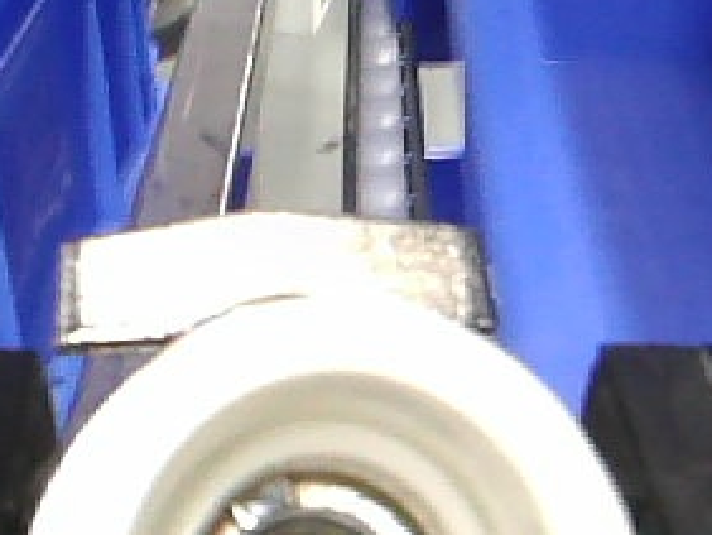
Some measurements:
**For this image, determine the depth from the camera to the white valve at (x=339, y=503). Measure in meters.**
0.097 m

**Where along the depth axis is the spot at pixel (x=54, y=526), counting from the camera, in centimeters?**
9.2 cm

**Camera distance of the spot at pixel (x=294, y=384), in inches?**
3.7 in

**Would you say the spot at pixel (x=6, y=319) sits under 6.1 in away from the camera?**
No

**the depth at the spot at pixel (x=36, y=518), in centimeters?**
9.4 cm

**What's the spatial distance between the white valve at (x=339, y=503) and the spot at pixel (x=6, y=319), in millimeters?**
277 mm

